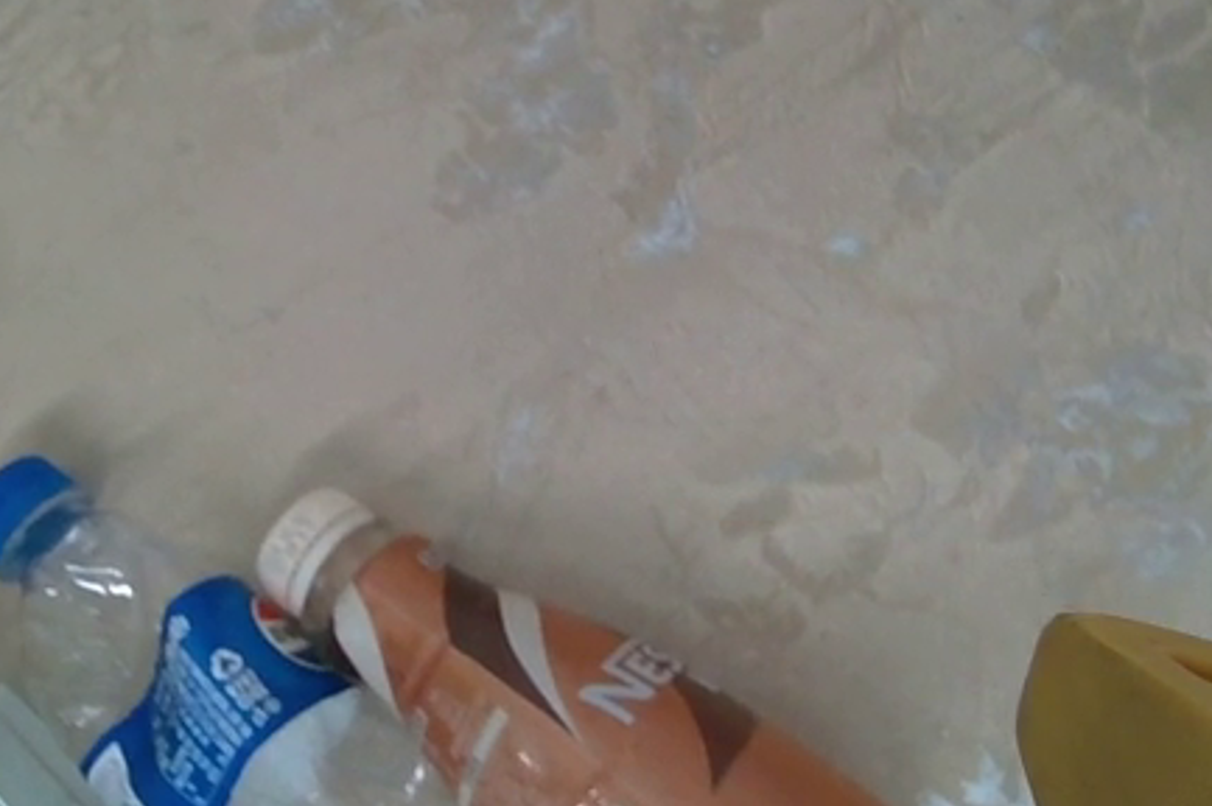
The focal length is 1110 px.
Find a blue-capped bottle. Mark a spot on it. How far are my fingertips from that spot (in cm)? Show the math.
Where the fingertips would meet: pixel (474, 665), depth ≈ 9.4 cm
Blue-capped bottle: pixel (244, 765), depth ≈ 24.0 cm
Forward = object depth - fingertip depth = 24.0 - 9.4 = 14.6 cm
Right of the fingertips ≈ -4.9 cm
Down from the fingertips ≈ 7.5 cm
Distance = √(forward² + right² + down²) = √(14.6² + (-4.9)² + 7.5²) = 17.1 cm
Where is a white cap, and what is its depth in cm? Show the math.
Location: (289, 561)
Opposite edges: (268, 591), (346, 495)
Apparent size = √((346 - 268)² + (591 - 495)²) = 124 px
Actual size ≈ 3.0 cm
Distance from the camera = focal length × actual size / apparent size = 1110 × 3.0 / 124 = 26.9 cm
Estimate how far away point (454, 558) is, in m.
0.29
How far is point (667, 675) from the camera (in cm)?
23.5
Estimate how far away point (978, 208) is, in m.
0.29
